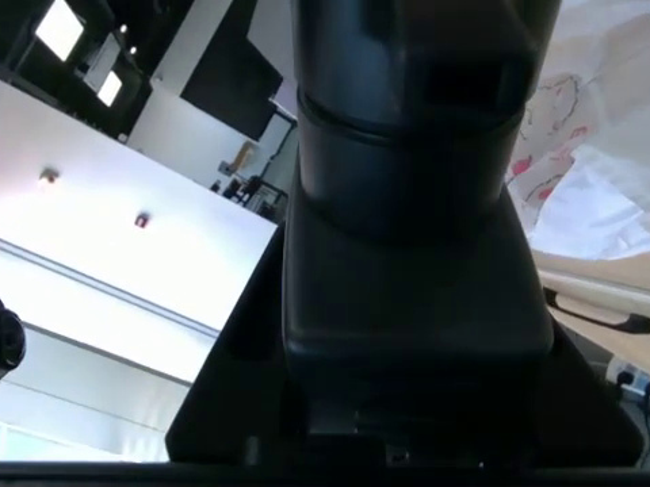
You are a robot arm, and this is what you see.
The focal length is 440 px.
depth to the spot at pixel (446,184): 7 centimetres
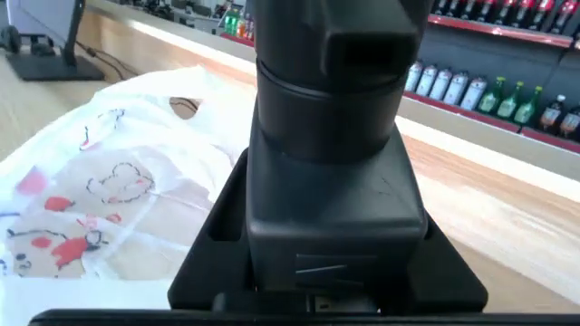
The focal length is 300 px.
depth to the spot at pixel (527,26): 156 centimetres
